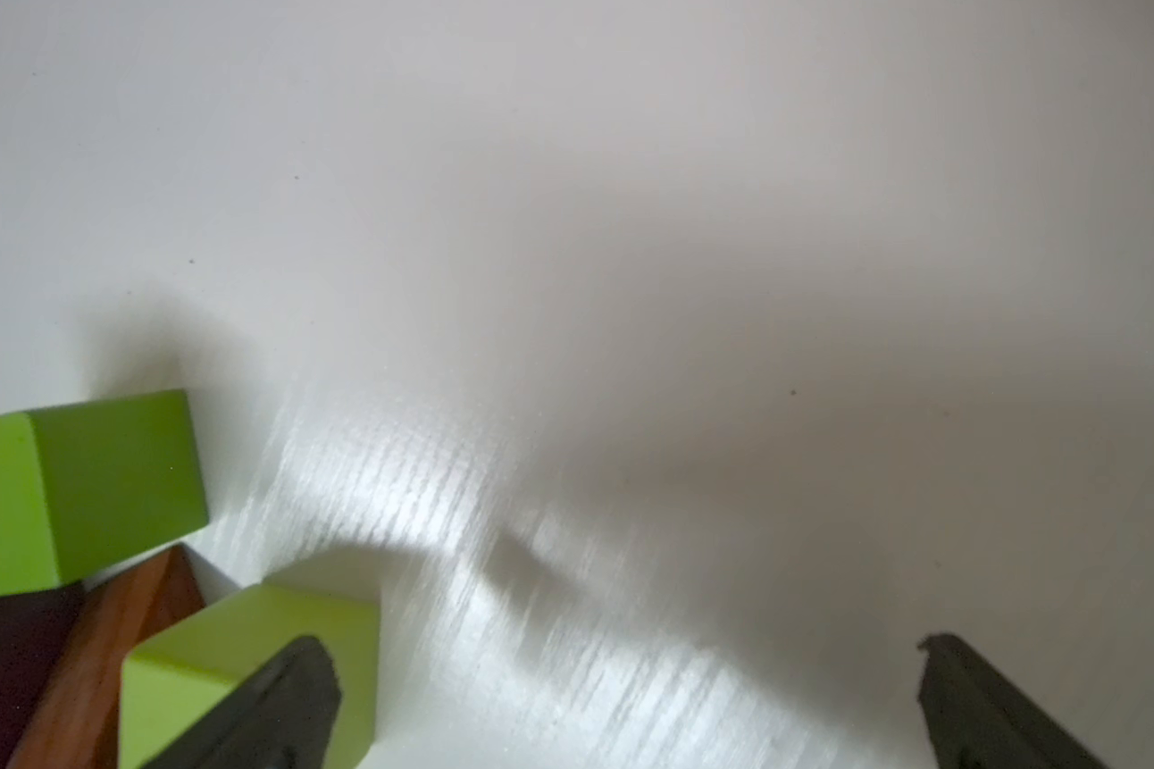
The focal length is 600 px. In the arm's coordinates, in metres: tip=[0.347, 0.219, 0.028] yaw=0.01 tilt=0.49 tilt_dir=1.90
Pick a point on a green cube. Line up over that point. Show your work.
Green cube: at (207, 632)
Where the gripper would land: (629, 618)
Error right in the picture ≈ -0.074 m
Error up in the picture ≈ 0.001 m
Picture right, in the arm's axes = (cos(yaw), sin(yaw)) = (cos(0.01), sin(0.01)) = (1.000, 0.010)
Picture up, in the arm's axes = (-sin(yaw), cos(yaw)) = (-0.010, 1.000)
Move = error right × picture right + error up × picture up = -0.074 × (1.000, 0.010) + 0.001 × (-0.010, 1.000) = (-0.074, 0.000) m
New position = tip + move = (0.347, 0.219) + (-0.074, 0.000) = (0.273, 0.219) m
Distance to move = √((-0.074)² + 0.000²) = 0.074 m
Lined up to begin with (within 0.02 m)? 0.074 ≥ 0.02, so no
